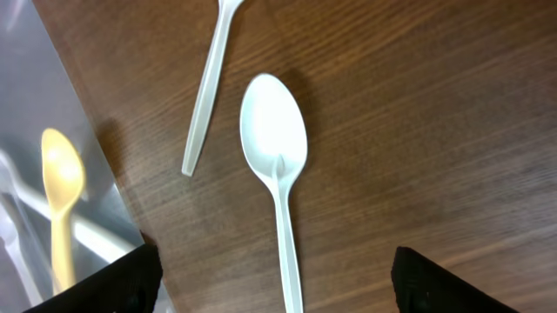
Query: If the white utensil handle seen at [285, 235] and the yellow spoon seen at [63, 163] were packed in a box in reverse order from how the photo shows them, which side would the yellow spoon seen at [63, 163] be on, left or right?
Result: right
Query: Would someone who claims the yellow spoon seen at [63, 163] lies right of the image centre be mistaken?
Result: yes
